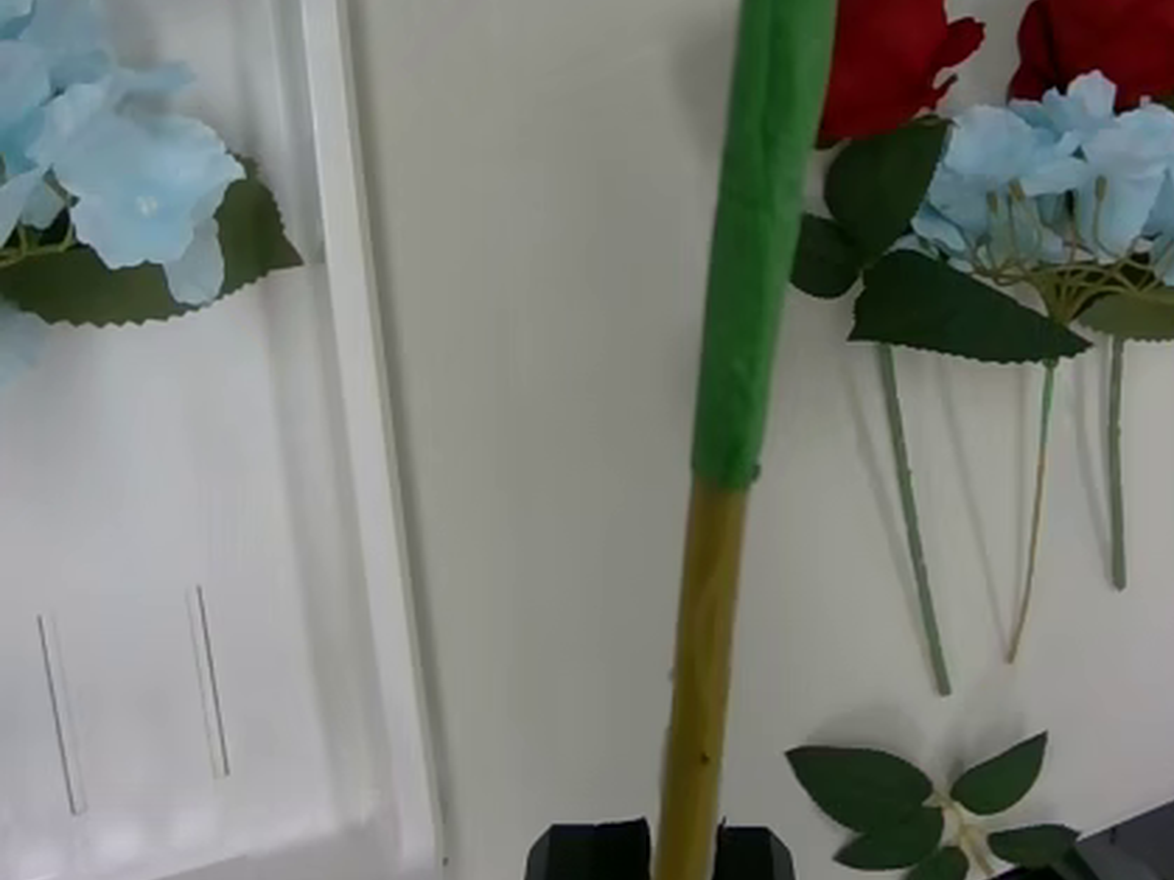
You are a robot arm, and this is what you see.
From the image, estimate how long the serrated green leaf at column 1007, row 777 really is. 0.05 m
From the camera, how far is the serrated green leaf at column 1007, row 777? 0.52 m
